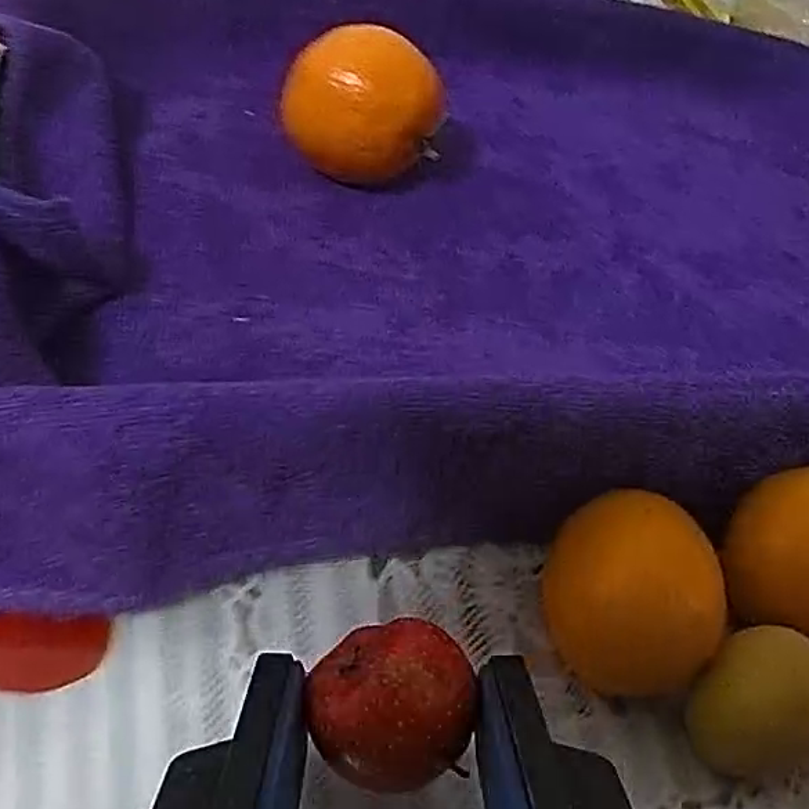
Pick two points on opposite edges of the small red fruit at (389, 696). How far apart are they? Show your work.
True size ≈ 2.4 cm
Edge pixels: (372, 624), (413, 792)
Size in pixels = √((413 − 372)² + (792 − 624)²) = 173 px
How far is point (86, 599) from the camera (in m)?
0.133
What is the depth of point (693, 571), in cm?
13.3
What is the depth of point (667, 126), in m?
0.283
